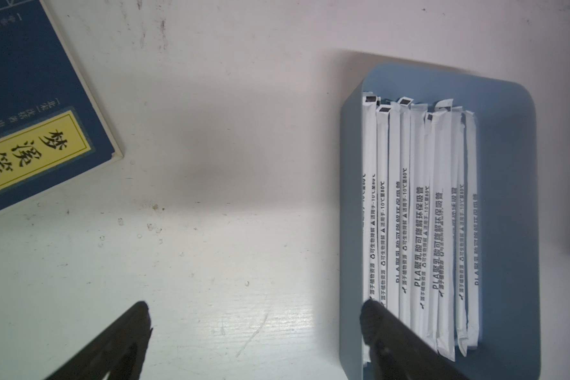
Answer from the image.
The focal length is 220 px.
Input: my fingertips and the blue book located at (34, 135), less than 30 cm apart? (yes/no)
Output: Yes.
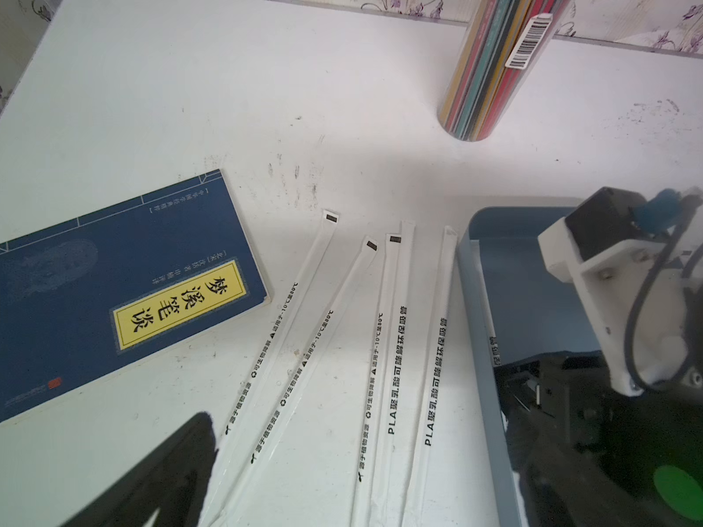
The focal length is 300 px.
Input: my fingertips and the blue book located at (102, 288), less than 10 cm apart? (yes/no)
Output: No.
